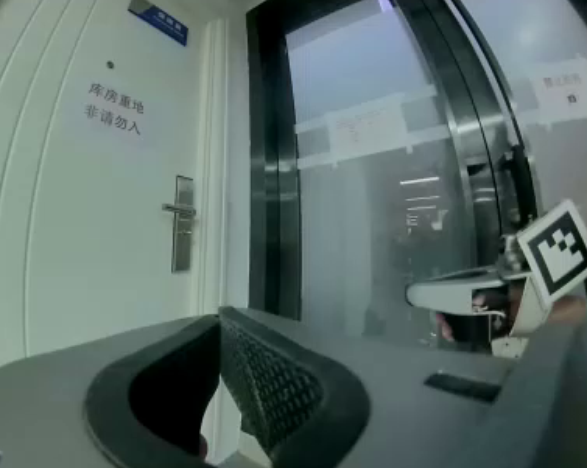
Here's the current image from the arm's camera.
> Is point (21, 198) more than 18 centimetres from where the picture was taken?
Yes
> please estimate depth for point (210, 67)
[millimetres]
827 millimetres
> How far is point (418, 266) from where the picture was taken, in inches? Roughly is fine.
36 inches
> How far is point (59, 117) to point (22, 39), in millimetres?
263 millimetres
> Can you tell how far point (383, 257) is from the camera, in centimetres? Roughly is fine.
96 centimetres
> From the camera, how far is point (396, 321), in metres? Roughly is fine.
0.93 metres
